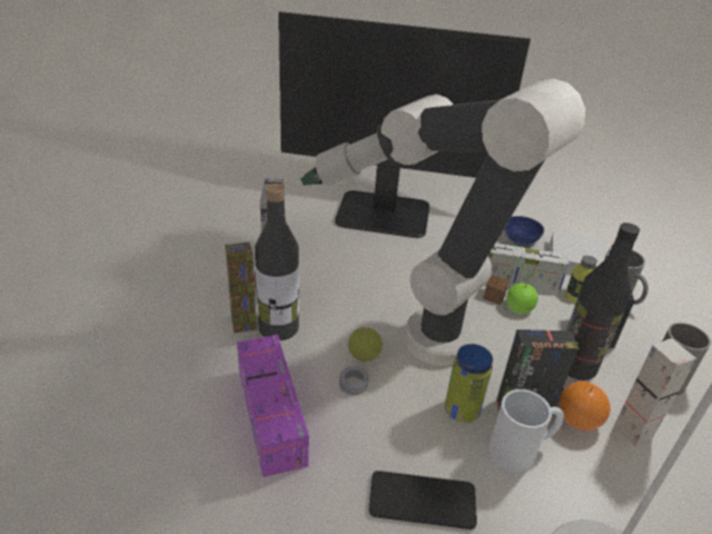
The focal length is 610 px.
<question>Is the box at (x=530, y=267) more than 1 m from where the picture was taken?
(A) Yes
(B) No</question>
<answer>(A) Yes</answer>
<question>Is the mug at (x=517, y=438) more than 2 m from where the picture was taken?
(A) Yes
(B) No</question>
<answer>(B) No</answer>
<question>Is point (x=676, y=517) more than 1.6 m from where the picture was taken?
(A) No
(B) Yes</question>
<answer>(A) No</answer>
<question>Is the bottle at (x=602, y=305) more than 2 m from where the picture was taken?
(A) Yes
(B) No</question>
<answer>(B) No</answer>
